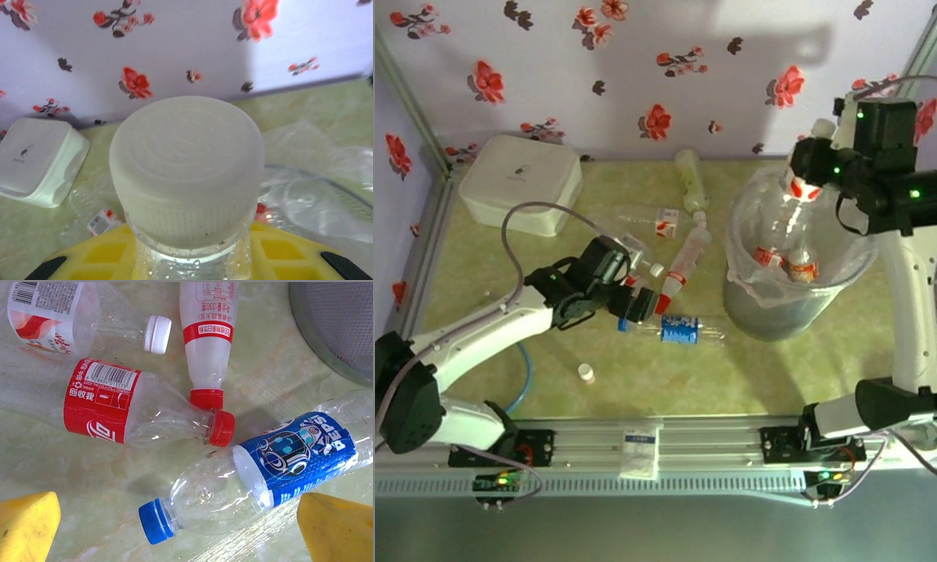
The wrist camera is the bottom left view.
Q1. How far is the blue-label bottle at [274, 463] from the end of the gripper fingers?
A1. It's 110 mm.

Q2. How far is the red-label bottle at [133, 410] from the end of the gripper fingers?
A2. It's 89 mm.

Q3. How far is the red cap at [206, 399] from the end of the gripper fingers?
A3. It's 129 mm.

